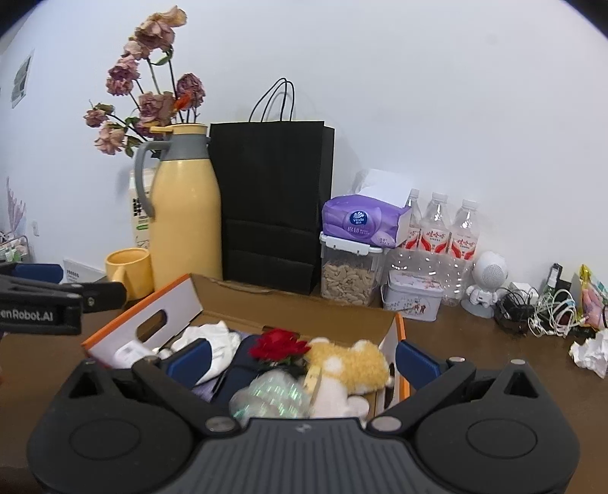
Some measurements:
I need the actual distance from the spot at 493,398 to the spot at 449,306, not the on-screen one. I'd say 55.7 cm.
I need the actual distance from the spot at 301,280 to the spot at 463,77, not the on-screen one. I'd say 55.7 cm.
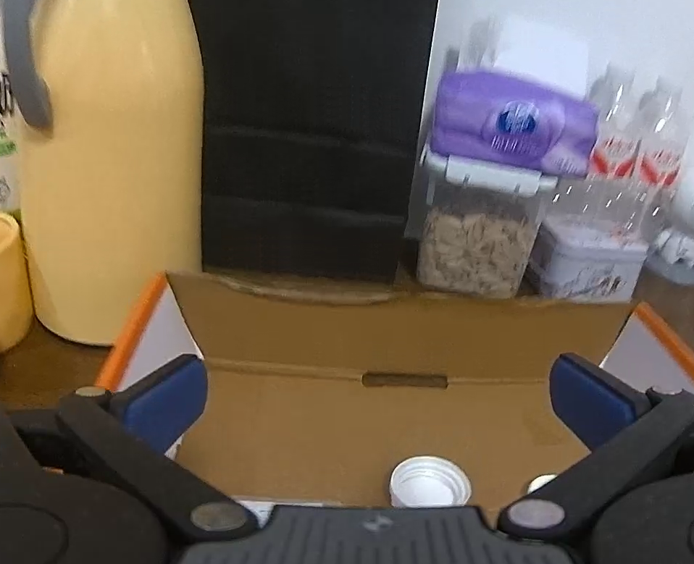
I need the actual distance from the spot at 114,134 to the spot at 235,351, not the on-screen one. I'd say 15.8 cm.
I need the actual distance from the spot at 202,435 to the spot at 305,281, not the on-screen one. I'd say 20.9 cm.
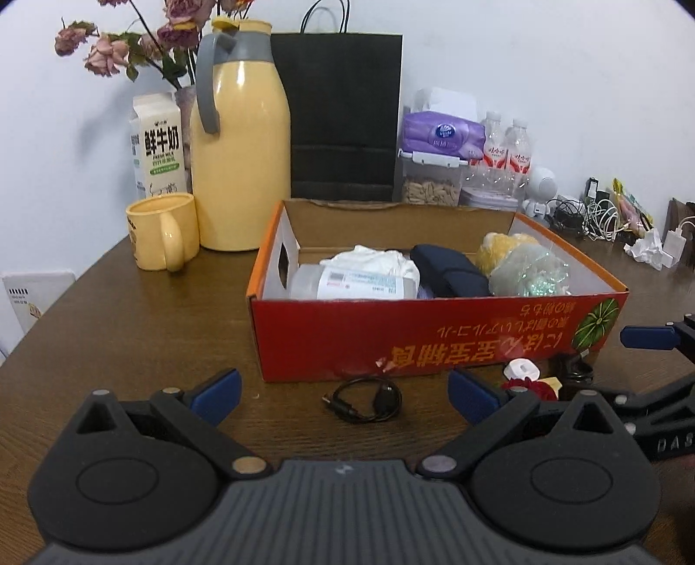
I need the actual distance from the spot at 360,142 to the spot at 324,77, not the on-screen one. I'd say 12.7 cm.
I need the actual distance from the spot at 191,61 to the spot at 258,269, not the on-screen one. I'd say 43.1 cm.
